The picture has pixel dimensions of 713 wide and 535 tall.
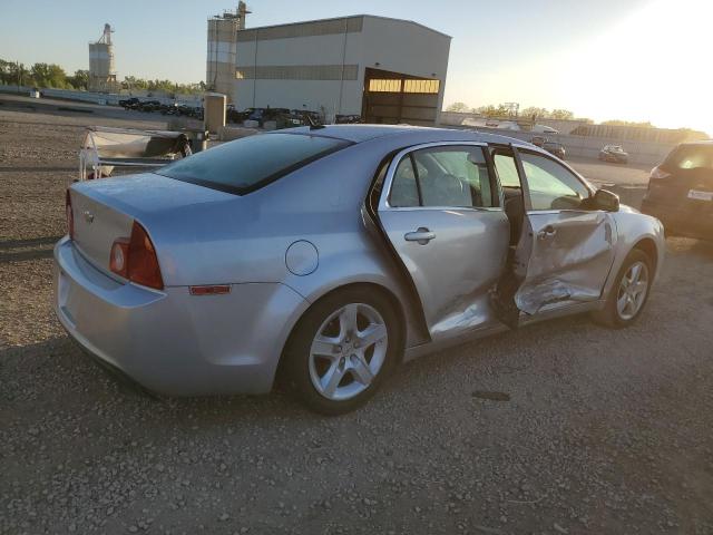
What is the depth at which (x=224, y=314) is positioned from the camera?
2.61 m

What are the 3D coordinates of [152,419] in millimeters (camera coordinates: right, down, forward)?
(-1084, 806, 3000)

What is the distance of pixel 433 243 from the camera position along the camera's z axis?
334cm

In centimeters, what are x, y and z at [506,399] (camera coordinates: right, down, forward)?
(95, 84, 359)

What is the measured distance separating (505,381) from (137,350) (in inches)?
94.7

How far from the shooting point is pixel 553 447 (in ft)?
10.1

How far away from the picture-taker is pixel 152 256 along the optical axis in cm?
249

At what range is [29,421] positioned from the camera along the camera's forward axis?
2.85m

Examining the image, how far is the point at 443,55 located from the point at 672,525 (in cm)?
5397

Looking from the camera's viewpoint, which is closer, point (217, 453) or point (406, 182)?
point (217, 453)

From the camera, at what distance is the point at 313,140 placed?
11.5ft

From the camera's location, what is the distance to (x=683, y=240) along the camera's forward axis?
9867mm

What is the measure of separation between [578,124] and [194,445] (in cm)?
7095

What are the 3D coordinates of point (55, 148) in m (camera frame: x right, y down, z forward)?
(-7.92, -3.12, 14.87)

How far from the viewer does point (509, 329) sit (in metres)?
3.97

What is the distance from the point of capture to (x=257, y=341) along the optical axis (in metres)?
2.71

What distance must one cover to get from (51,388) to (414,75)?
171 ft

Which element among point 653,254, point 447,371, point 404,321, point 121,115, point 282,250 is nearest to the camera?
point 282,250

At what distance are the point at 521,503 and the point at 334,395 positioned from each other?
1085 millimetres

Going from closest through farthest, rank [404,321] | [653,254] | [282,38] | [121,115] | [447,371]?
1. [404,321]
2. [447,371]
3. [653,254]
4. [121,115]
5. [282,38]

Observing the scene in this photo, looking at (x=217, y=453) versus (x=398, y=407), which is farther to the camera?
(x=398, y=407)

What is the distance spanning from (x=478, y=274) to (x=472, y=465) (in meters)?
1.27

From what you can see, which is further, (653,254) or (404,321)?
(653,254)
